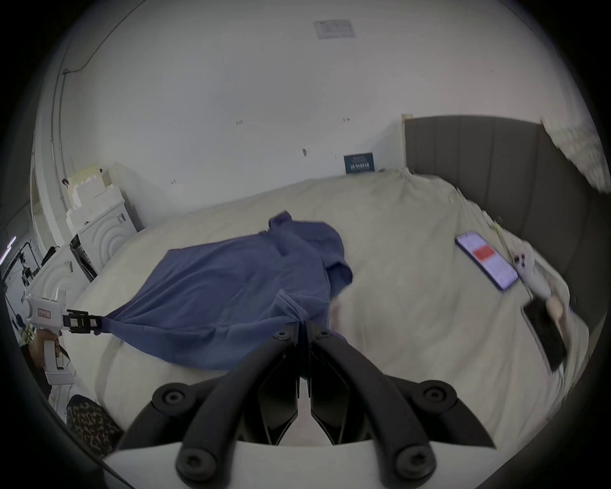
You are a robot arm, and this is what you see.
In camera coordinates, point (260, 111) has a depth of 32.8 in.
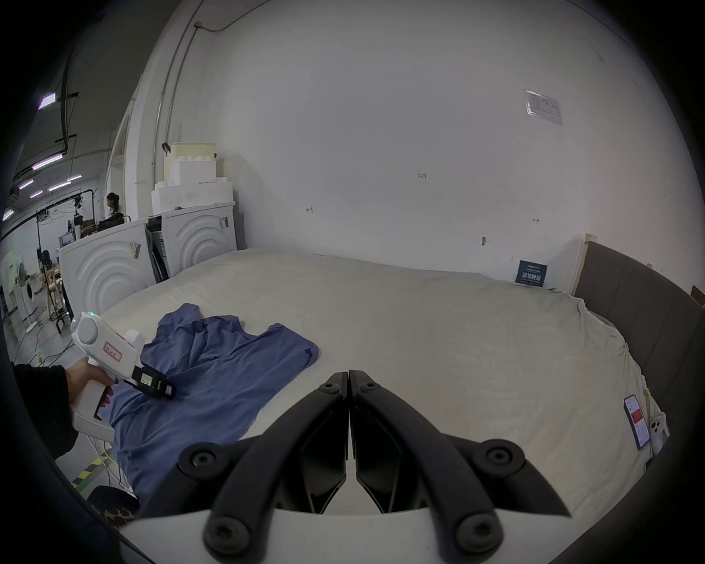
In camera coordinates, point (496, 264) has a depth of 35.1 in.
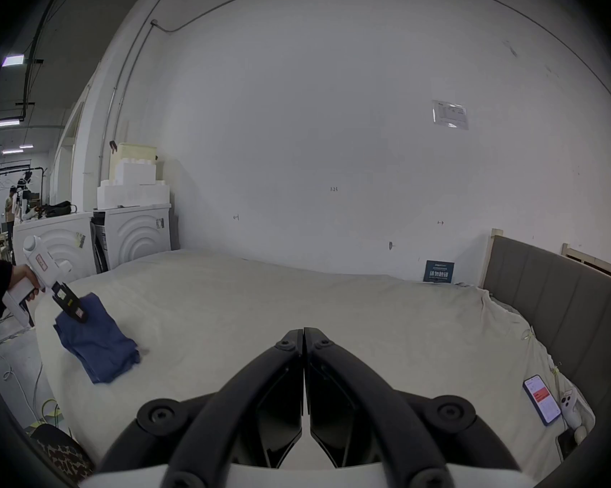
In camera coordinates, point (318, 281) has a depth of 38.0 in.
